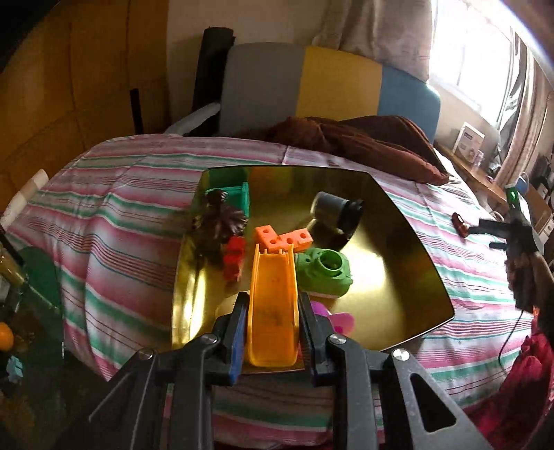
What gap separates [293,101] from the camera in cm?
82.3

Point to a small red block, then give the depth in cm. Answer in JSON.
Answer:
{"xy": [234, 256], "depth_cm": 20.7}

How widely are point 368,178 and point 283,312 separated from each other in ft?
1.001

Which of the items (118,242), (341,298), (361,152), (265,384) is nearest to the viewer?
(265,384)

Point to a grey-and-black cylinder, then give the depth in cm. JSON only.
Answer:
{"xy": [338, 209], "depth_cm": 26.4}

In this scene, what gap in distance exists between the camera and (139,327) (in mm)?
181

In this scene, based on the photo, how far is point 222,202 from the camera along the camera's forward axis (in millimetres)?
219

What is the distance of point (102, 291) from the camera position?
0.198 metres

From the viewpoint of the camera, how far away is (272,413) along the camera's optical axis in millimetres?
144

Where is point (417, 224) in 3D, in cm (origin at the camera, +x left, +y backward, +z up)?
(-28.1, -34.6, 3.3)

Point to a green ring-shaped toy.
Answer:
(325,270)

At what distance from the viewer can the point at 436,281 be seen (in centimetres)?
19.0

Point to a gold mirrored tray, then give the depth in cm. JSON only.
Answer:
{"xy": [398, 242], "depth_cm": 26.5}

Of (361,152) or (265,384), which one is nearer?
(265,384)

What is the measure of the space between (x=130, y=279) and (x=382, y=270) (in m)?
0.325

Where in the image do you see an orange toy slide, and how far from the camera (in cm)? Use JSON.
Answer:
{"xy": [274, 308], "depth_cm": 11.0}

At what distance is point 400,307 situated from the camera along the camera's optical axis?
0.723ft

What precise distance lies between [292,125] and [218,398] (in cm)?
53.8

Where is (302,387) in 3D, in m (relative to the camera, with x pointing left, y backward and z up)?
(-0.028, -0.161, -0.133)

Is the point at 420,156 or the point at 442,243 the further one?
the point at 420,156

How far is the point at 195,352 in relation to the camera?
2.69 inches

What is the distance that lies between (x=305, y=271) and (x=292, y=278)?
8.8 cm

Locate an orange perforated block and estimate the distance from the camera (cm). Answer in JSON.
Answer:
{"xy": [282, 239], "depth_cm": 24.3}
